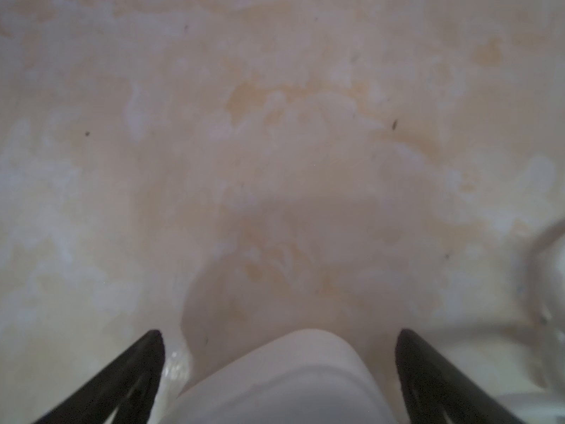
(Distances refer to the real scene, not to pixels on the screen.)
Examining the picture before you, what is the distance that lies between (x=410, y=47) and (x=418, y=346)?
0.119 m

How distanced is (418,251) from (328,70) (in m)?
0.087

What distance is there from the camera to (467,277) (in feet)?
0.347

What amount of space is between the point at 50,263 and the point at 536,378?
0.221 meters

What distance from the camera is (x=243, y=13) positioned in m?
0.114

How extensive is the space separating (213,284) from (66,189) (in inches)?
3.28

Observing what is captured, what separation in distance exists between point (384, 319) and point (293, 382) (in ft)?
0.154

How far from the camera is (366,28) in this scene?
0.368ft

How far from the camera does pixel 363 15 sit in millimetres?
113

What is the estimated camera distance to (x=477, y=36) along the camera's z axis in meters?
0.111

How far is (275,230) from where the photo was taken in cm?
10.9

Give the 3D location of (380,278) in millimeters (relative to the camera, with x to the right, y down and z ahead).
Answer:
(43, 28, 107)

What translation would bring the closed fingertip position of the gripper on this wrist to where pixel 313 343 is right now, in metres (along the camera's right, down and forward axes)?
(0.016, 0.005, 0.010)

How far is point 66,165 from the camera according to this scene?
11.3 centimetres

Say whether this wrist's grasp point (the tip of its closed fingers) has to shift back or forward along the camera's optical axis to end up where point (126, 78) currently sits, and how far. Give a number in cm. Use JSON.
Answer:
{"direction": "forward", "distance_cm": 1.8}

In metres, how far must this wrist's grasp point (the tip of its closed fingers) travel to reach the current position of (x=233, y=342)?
0.023

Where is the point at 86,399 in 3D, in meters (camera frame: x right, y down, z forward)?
(-0.052, 0.046, 0.062)

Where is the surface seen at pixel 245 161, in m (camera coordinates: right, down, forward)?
(-0.017, -0.022, 0.111)

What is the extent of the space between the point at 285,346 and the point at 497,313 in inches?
3.64

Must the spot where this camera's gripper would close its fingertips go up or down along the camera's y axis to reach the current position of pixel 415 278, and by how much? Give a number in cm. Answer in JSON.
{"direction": "up", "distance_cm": 2.2}

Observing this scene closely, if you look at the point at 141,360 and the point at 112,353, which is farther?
the point at 112,353

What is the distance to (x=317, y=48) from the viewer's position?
112mm

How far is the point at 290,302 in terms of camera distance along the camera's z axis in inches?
4.22

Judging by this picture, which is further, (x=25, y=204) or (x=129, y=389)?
(x=25, y=204)
